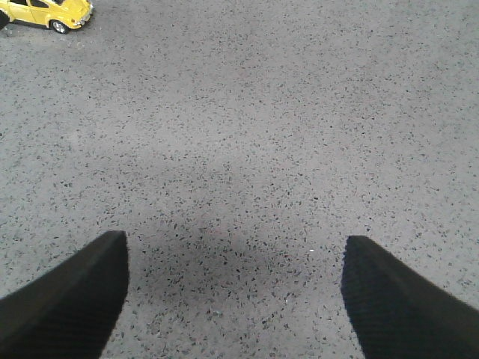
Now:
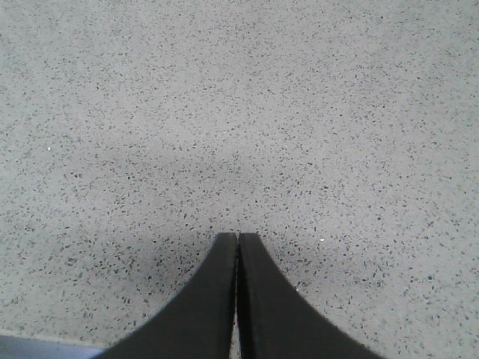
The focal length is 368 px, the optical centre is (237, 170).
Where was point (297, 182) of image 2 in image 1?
[287, 193]
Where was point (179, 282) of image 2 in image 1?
[169, 293]
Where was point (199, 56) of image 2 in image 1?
[192, 66]
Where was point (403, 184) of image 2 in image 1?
[391, 195]
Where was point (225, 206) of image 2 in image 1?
[216, 216]
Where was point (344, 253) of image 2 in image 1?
[333, 264]
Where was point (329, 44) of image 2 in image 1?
[320, 56]
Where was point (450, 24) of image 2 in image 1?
[439, 38]
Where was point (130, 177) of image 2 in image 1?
[121, 187]
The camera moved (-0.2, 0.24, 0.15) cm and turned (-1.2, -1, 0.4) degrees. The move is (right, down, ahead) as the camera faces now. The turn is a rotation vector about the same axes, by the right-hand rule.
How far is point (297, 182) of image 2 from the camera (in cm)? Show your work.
Same point in image 1: (287, 193)
Lens distortion: small
With the camera's turn undone = (287, 193) rotated by (1.2, 1, -0.4) degrees = (294, 185)
Parallax in x = 294 - 297 = -3 px, too small to triangulate
Depth ~ 29.4 cm
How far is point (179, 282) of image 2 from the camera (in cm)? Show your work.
Same point in image 1: (169, 293)
Lens distortion: small
With the camera's turn undone = (169, 293) rotated by (1.2, 1, -0.4) degrees = (177, 285)
Parallax in y = 285 - 282 = 3 px, too small to triangulate
Depth ~ 25.8 cm
